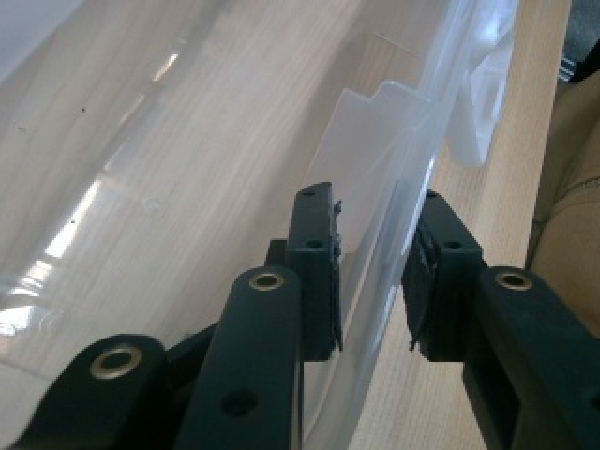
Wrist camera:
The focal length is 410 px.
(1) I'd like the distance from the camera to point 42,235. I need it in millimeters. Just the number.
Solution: 165
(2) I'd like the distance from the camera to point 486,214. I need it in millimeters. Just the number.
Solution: 202
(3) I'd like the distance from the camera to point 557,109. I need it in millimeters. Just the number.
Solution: 259
